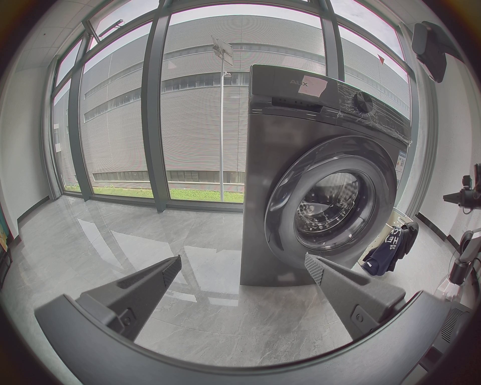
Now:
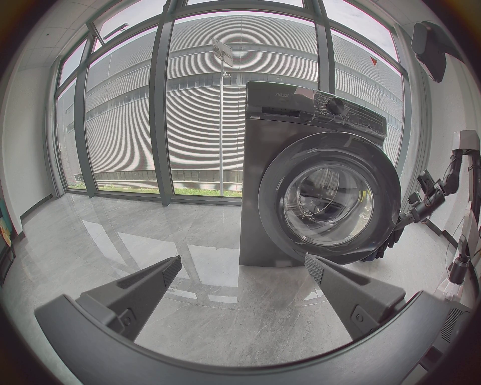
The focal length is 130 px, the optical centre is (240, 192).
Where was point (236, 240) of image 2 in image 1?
[237, 254]
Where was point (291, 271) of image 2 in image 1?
[297, 290]
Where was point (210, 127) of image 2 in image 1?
[210, 128]
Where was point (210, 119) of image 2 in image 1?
[209, 120]
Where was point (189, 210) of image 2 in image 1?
[186, 218]
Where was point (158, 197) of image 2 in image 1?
[153, 202]
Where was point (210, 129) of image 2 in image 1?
[210, 129]
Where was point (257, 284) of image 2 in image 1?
[260, 307]
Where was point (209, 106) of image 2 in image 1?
[208, 106]
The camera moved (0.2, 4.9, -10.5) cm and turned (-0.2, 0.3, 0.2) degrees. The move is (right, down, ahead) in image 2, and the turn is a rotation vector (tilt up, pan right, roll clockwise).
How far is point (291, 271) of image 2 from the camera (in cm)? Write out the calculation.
Match in image 1: (297, 290)
Lens distortion: too large to triangulate
Depth: about 64.6 cm
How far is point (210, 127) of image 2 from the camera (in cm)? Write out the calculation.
Match in image 1: (210, 128)
Lens distortion: too large to triangulate
Depth: about 108.0 cm
